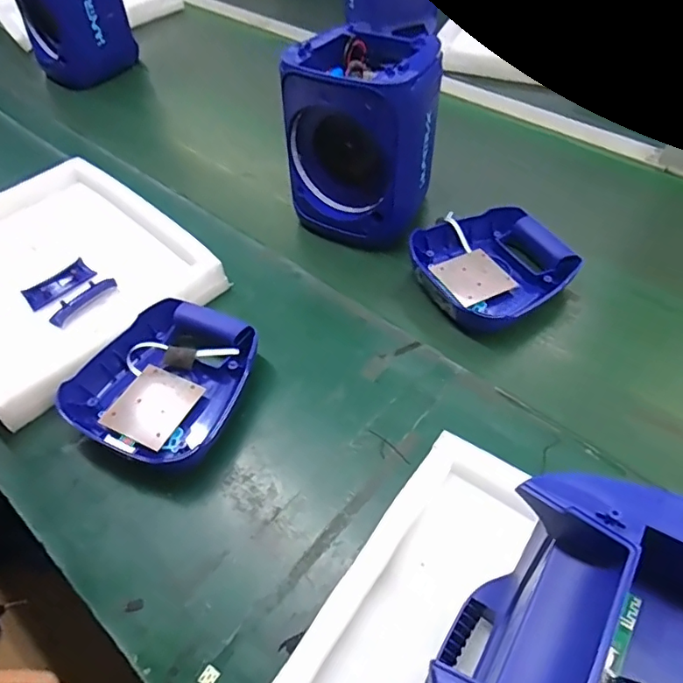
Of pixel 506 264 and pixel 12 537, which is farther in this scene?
pixel 12 537

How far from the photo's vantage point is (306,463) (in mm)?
513

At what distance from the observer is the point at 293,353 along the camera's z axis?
0.595m

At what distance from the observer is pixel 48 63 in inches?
42.78

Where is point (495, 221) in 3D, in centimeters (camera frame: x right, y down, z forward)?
(20.3, -15.9, 70.2)

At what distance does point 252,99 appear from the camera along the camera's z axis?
105.5cm

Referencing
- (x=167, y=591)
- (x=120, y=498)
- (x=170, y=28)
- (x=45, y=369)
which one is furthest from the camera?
(x=170, y=28)

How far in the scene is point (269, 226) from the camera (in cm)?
73.2

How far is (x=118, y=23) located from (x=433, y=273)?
85.7 cm

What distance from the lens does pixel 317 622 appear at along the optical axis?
388 millimetres

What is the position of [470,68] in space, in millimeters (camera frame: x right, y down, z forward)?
(249, -527, 1028)

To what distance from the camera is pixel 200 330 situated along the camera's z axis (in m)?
0.601

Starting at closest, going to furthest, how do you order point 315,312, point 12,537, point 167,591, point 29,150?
1. point 167,591
2. point 315,312
3. point 29,150
4. point 12,537

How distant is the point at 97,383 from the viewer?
553 millimetres

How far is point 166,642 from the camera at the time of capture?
0.418 meters

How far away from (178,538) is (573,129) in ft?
2.758

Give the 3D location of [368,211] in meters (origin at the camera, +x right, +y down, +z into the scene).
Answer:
(0.034, -0.166, 0.682)

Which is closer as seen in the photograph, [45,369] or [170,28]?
[45,369]

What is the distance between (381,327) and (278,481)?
0.704 feet

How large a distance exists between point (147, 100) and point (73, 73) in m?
0.146

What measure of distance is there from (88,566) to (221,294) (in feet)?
1.078

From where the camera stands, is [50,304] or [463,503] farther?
[50,304]

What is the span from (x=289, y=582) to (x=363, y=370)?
0.225m
